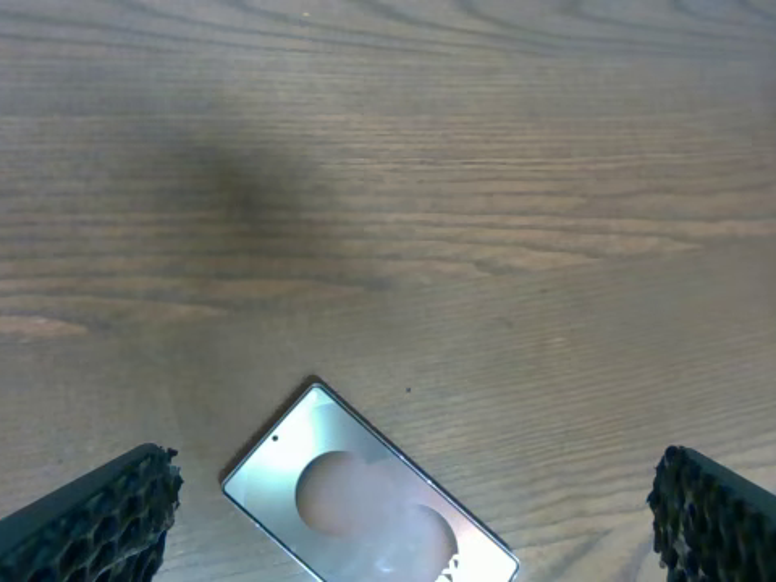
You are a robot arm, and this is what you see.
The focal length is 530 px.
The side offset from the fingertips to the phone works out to 45 millimeters to the left.
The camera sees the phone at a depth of 292 millimeters.
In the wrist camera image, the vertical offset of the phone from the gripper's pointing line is 158 millimeters down.
